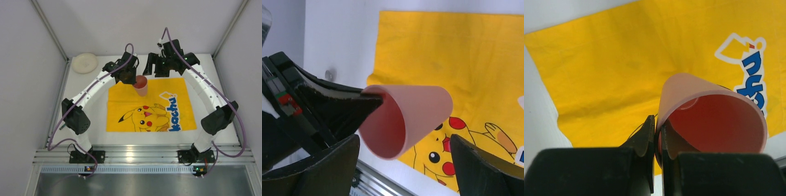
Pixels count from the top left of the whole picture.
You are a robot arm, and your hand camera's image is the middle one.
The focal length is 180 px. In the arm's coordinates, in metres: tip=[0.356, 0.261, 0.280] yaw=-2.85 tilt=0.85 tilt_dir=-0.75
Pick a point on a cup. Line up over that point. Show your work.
Cup: pixel (418, 110)
Spot straight below the gripper: (454, 110)
Offset right in the image ≈ -0.013 m
Offset up in the image ≈ 0.012 m
Image right, in the arm's axes = (cos(yaw), sin(yaw)) = (cos(-2.85), sin(-2.85)) = (-0.958, -0.287)
Image up, in the arm's axes = (-sin(yaw), cos(yaw)) = (0.287, -0.958)
Move = offset right × image right + offset up × image up = -0.013 × (-0.958, -0.287) + 0.012 × (0.287, -0.958) = (0.016, -0.008) m
Target = tip + move = (0.356, 0.261) + (0.016, -0.008) = (0.372, 0.253) m
Distance to move = √(0.016² + (-0.008)²) = 0.018 m
Lined up before moving (within 0.02 m)? 0.018 < 0.02, so yes
